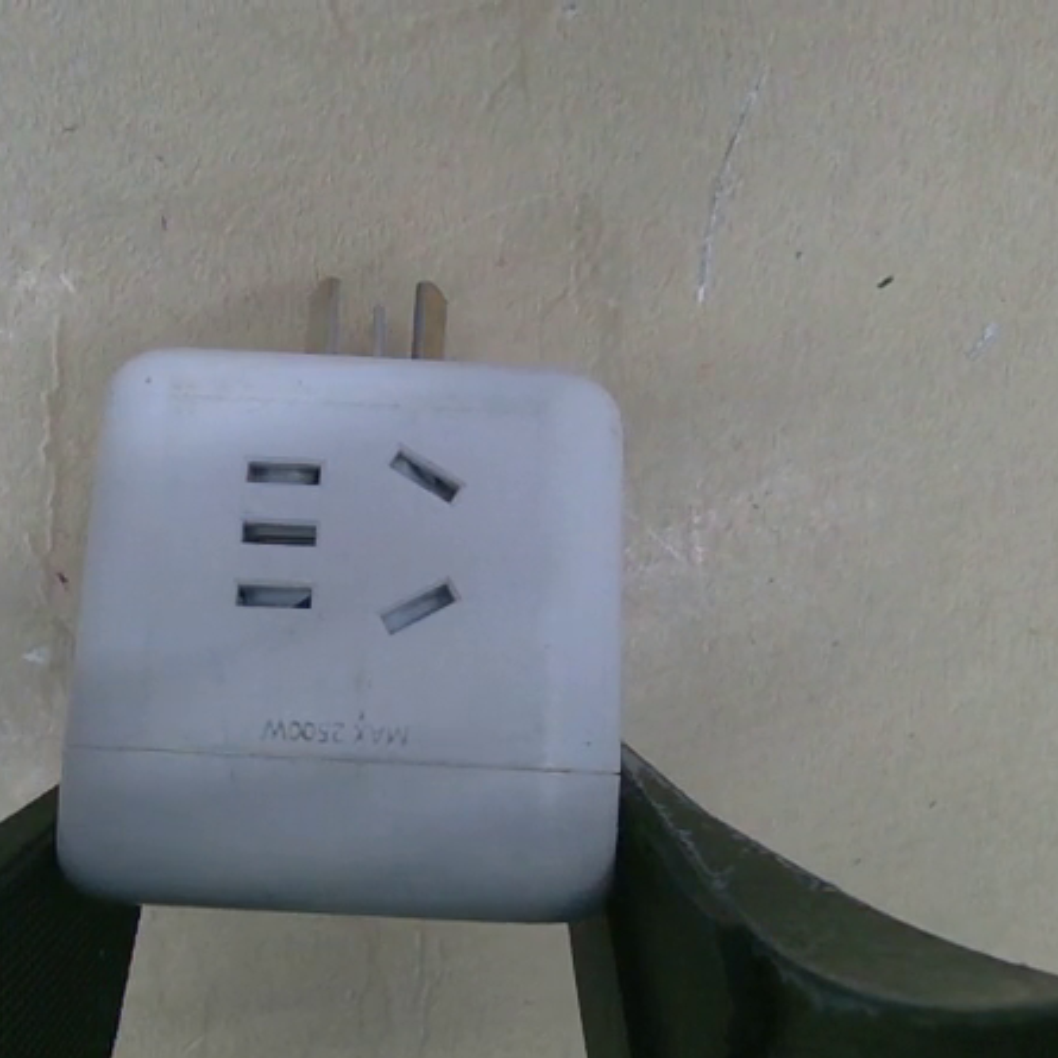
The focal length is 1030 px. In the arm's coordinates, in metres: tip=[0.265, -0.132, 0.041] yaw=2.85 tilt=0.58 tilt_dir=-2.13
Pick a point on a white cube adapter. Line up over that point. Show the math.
White cube adapter: pixel (345, 747)
Where the gripper would land: (346, 668)
Error right in the picture ≈ -0.009 m
Error up in the picture ≈ 0.022 m, after correcting for the viewing angle (in raw pixels, the point is below the landing spot)
Picture right, in the arm's axes = (cos(yaw), sin(yaw)) = (cos(2.85), sin(2.85)) = (-0.958, 0.287)
Picture up, in the arm's axes = (-sin(yaw), cos(yaw)) = (-0.287, -0.958)
Move = error right × picture right + error up × picture up = -0.009 × (-0.958, 0.287) + 0.022 × (-0.287, -0.958) = (0.002, -0.024) m
Goal = tip + move = (0.265, -0.132) + (0.002, -0.024) = (0.267, -0.156) m
Distance to move = √(0.002² + (-0.024)²) = 0.024 m
Lined up already (within 0.02 m)? 0.024 ≥ 0.02, so no
